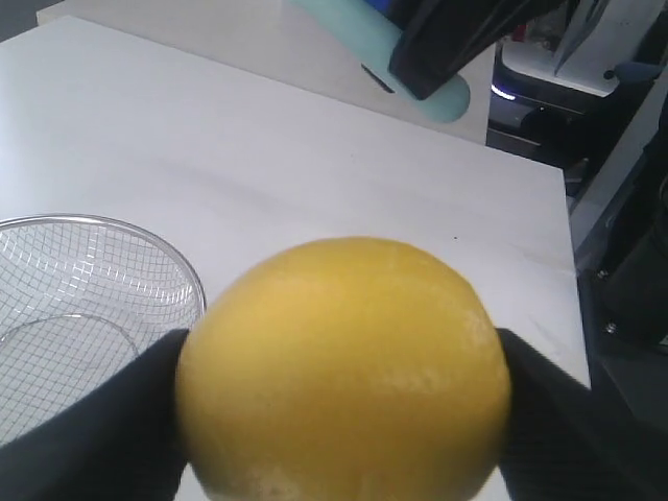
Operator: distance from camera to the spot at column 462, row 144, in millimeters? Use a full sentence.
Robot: In camera coordinates, the spot at column 462, row 144 has a depth of 717 mm.
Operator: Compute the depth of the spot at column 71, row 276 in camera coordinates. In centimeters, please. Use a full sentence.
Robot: From the lens, the spot at column 71, row 276 is about 37.5 cm away.
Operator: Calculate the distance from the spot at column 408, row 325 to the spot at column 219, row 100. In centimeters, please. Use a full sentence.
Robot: A string stretched from the spot at column 408, row 325 to the spot at column 219, row 100 would measure 66.0 cm.
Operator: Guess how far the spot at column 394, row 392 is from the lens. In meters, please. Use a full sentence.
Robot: Along the camera's viewing axis, the spot at column 394, row 392 is 0.081 m out.
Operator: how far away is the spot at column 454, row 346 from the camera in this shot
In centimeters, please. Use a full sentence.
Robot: Looking through the camera, the spot at column 454, row 346 is about 8.8 cm away.
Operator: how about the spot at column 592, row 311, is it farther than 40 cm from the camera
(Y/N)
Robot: Y.
